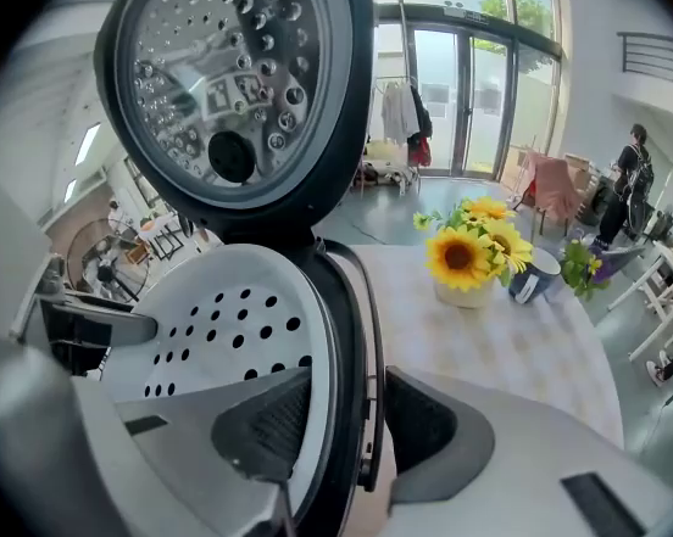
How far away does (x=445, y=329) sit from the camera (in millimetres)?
260

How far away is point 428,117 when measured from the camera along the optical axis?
1.852 m

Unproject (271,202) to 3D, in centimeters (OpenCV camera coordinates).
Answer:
(-5.4, -5.4, 14.6)

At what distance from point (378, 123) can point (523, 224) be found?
2.334 m

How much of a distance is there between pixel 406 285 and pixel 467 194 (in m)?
2.697

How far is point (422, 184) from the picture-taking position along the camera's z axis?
2.526 metres

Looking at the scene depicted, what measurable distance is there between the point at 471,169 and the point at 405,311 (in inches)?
137.07

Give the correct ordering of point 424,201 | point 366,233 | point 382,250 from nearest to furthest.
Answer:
point 382,250, point 366,233, point 424,201

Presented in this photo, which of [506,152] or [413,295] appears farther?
[506,152]

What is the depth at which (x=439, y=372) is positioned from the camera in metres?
0.217

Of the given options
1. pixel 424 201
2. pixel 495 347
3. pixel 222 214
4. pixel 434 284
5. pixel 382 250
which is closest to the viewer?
pixel 222 214

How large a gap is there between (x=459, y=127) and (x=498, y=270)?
3.300 metres

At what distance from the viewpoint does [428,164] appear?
2275 mm

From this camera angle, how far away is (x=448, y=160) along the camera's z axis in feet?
8.098

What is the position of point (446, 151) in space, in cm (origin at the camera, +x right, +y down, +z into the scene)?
(170.2, -190.3, 238.5)

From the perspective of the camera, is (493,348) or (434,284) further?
(434,284)

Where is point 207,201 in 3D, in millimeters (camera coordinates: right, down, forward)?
(-130, -68, 164)

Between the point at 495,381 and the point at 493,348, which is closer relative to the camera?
the point at 495,381

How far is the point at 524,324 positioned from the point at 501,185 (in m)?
3.464

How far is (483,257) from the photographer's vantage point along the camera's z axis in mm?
192

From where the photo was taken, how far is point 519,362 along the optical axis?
0.184 meters

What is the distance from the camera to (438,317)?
27.8 centimetres

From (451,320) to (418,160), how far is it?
276.2 centimetres
